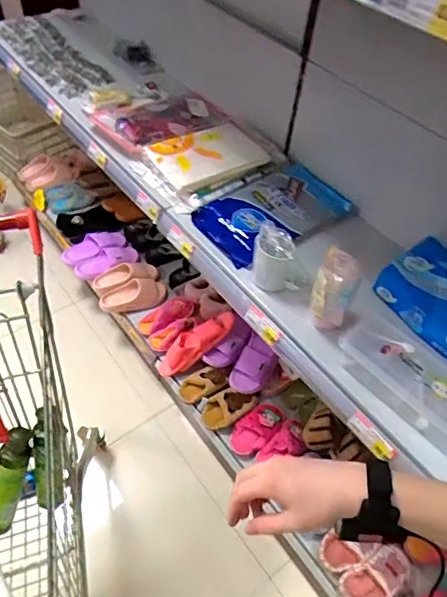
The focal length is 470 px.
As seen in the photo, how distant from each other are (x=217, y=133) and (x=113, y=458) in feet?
3.216

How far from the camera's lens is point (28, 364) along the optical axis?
2.727ft

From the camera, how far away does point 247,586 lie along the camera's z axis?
4.256ft

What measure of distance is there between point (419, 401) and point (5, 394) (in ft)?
2.335

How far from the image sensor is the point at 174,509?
1380 mm

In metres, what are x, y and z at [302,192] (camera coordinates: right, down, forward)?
(0.180, -0.242, 1.065)

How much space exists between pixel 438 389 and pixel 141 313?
3.210 ft

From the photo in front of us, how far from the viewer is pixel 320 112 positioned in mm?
1064

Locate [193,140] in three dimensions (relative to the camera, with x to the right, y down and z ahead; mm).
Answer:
(-74, -388, 1147)

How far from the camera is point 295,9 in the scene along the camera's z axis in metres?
0.914

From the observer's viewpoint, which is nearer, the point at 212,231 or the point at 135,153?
the point at 212,231

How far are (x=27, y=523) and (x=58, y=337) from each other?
28.60 inches

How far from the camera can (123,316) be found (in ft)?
4.998

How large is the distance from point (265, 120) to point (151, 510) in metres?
1.147

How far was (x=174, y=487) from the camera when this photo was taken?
141.0cm

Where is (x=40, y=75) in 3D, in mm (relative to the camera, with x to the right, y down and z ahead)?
(-509, -621, 1295)

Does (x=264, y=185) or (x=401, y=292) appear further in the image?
(x=264, y=185)

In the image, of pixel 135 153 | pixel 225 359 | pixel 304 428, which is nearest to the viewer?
pixel 135 153

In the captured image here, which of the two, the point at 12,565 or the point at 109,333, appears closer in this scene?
the point at 12,565

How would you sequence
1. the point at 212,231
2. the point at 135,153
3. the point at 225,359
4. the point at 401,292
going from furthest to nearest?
the point at 225,359 > the point at 135,153 > the point at 212,231 > the point at 401,292

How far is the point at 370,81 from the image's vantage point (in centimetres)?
85.6

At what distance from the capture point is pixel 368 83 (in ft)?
2.835

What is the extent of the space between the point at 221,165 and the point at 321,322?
49.9cm
